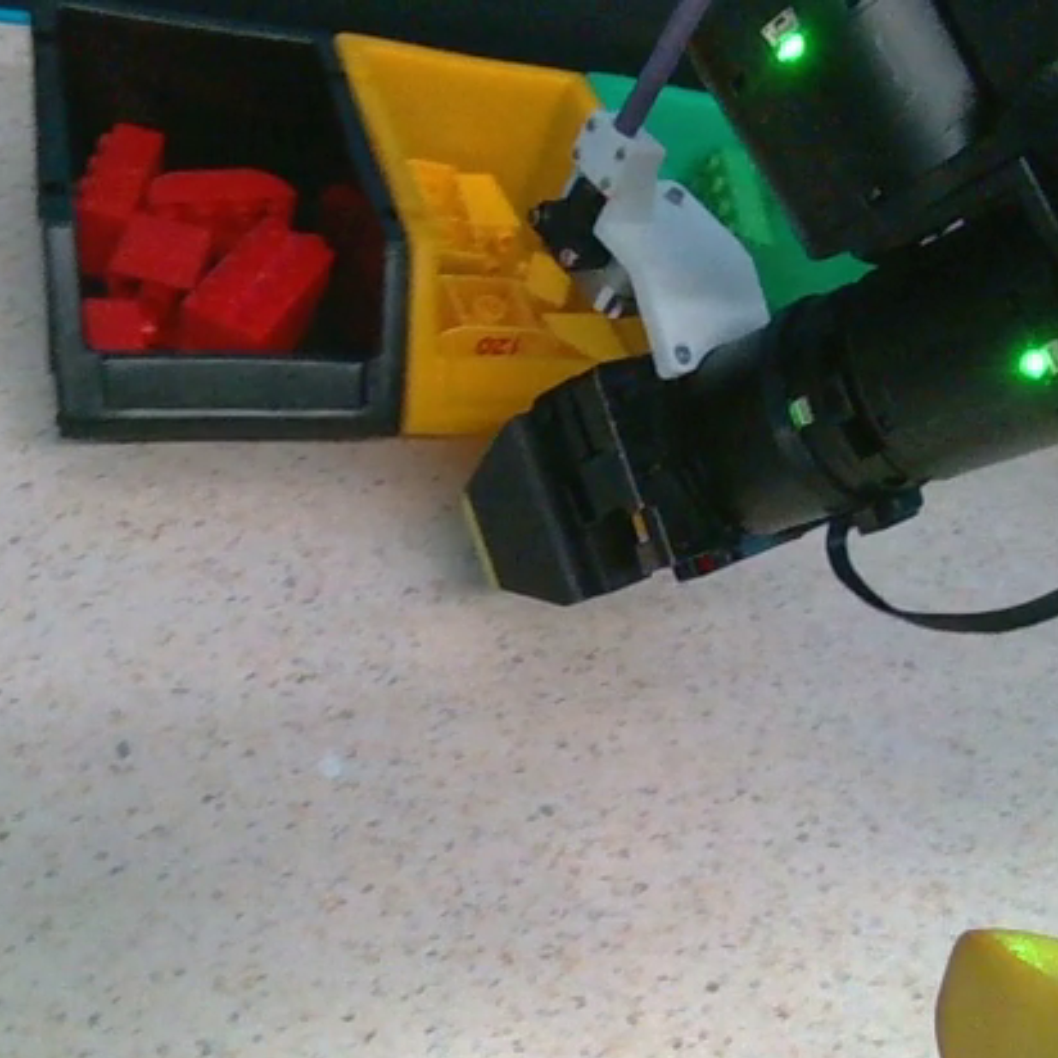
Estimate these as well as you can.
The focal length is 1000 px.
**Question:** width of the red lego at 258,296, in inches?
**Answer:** about 1.6 inches

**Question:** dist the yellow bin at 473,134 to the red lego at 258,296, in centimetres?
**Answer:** about 16.8 centimetres

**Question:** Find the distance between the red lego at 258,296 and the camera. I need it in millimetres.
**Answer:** about 362 millimetres

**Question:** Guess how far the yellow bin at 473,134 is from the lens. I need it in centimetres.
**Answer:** about 46.2 centimetres

